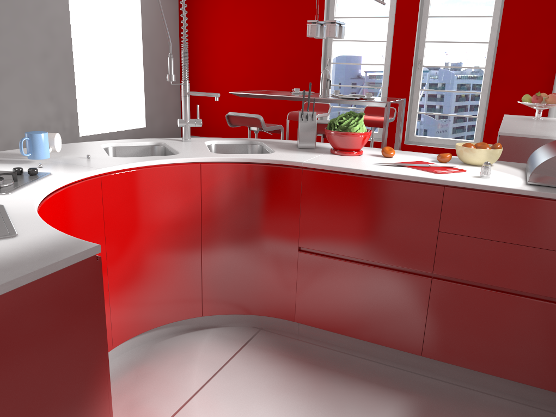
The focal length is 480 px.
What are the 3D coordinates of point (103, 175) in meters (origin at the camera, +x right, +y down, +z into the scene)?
(-0.68, -0.13, 1.88)

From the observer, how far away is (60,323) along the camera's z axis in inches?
40.2

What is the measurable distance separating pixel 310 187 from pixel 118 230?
0.83 metres

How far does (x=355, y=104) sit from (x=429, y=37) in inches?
98.3

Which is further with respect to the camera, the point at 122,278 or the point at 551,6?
the point at 551,6

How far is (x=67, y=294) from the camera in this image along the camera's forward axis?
103 cm

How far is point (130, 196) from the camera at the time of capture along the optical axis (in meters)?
2.00

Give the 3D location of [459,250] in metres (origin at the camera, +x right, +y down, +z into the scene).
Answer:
(0.72, 0.17, 1.92)

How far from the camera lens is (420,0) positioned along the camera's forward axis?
623 centimetres

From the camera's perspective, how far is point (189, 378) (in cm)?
204

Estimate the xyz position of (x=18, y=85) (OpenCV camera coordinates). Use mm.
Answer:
(-2940, -1390, 5469)

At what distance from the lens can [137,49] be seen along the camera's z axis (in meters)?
7.21

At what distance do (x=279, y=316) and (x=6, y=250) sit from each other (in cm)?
152

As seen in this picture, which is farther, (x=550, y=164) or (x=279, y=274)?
(x=279, y=274)

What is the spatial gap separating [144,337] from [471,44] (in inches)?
224

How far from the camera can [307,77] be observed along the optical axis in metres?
7.11

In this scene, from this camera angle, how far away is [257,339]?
2349 millimetres

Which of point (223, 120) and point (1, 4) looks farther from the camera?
point (223, 120)

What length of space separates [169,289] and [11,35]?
4528mm

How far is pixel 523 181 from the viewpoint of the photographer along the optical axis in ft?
6.25

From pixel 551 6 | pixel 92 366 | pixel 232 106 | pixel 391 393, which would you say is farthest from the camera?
pixel 232 106

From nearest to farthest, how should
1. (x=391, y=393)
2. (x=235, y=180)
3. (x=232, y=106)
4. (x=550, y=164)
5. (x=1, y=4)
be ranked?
(x=550, y=164)
(x=391, y=393)
(x=235, y=180)
(x=1, y=4)
(x=232, y=106)

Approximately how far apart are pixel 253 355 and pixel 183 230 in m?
0.66
